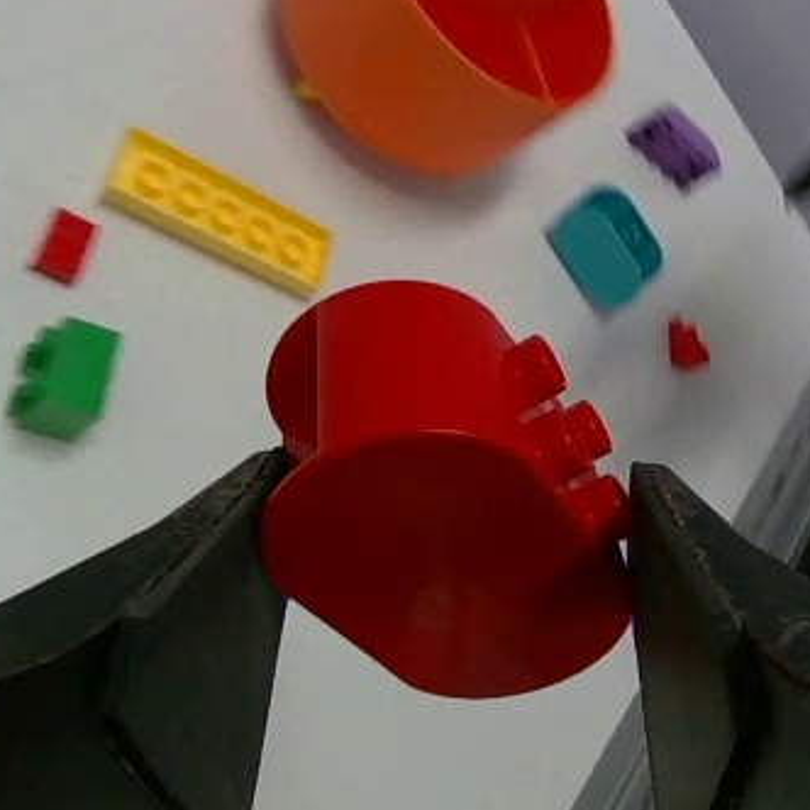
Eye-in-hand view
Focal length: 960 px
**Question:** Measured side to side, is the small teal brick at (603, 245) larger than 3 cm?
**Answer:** yes

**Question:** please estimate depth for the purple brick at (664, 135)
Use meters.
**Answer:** I'd say 0.626 m.

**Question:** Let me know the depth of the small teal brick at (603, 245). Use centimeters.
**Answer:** 52.6 cm or so.

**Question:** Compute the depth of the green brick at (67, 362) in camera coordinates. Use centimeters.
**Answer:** Maybe 31.2 cm.

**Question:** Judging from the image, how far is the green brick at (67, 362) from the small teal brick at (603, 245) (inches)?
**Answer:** It comes to 11.8 in.

